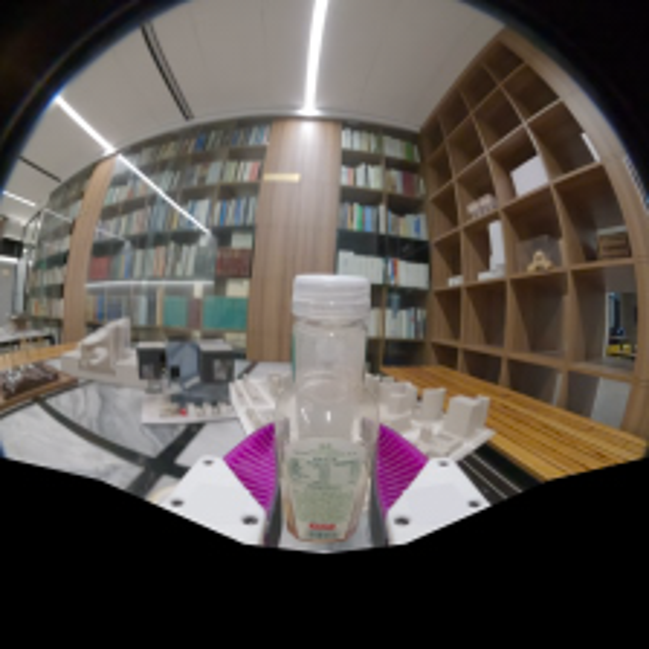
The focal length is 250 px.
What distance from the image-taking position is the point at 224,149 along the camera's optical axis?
209.5 centimetres

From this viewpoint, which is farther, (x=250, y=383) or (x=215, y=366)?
(x=250, y=383)

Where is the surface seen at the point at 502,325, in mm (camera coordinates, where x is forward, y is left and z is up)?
(1771, -1516, -19)

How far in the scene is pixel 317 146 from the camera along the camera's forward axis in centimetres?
218.9

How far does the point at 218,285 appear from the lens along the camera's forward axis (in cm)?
279.2

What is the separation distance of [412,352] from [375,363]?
0.485 metres

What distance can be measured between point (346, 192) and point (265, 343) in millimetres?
1691

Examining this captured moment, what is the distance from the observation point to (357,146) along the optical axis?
7.243ft

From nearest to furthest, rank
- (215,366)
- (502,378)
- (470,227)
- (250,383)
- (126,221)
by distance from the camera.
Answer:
(215,366) → (250,383) → (502,378) → (470,227) → (126,221)

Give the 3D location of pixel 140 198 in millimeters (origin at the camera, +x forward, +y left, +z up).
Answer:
(2023, 2114, 1435)

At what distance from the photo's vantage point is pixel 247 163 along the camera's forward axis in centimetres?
212.7

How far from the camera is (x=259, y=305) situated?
220.4 cm

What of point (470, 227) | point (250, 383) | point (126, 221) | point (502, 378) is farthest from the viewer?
point (126, 221)

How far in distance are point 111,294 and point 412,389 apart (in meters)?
3.005

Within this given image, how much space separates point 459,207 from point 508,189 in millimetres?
547

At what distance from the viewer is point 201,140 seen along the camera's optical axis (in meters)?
2.055

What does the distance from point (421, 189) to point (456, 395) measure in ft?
7.112

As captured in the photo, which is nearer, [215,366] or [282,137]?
[215,366]

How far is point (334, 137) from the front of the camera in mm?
2205

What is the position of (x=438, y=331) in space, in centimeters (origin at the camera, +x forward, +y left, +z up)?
(233.4, -112.7, -7.9)

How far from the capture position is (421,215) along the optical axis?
2.329 metres

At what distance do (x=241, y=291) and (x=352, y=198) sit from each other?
161.5cm

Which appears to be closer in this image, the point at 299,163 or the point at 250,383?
the point at 250,383
